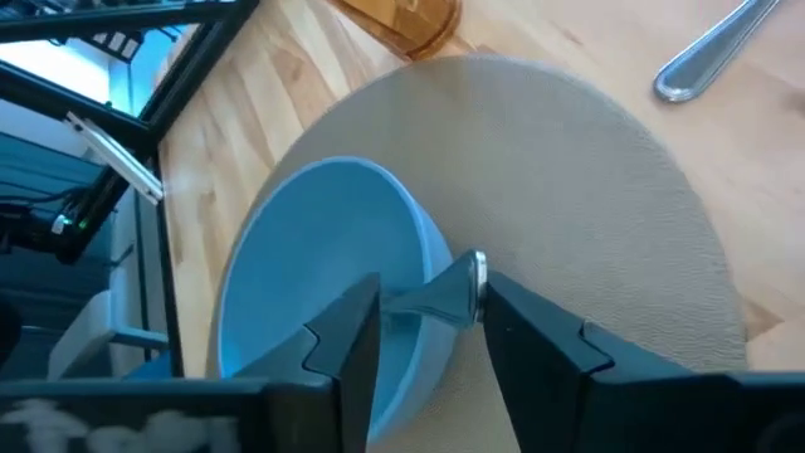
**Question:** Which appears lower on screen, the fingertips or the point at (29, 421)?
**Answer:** The point at (29, 421).

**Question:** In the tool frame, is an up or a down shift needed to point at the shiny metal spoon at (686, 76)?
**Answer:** Up.

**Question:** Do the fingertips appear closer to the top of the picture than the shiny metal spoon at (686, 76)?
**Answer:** No.

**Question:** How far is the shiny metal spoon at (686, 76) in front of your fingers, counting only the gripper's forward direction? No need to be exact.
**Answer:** 11 cm.

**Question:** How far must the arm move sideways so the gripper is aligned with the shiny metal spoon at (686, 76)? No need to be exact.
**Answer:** Right by 12 cm.

